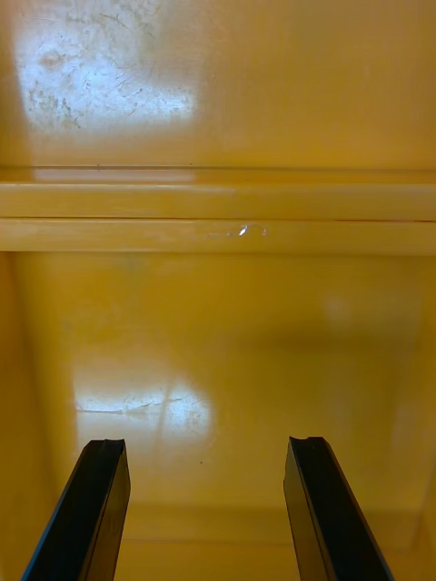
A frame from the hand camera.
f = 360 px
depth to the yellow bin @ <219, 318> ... 23.8cm
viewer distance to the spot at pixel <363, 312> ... 23.3cm
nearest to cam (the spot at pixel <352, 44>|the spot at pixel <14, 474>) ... The spot at pixel <352, 44>
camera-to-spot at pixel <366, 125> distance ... 19.8cm
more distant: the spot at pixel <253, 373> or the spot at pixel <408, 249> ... The spot at pixel <253, 373>
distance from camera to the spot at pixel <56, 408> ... 26.6cm
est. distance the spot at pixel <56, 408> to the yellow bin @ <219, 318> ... 14.4cm
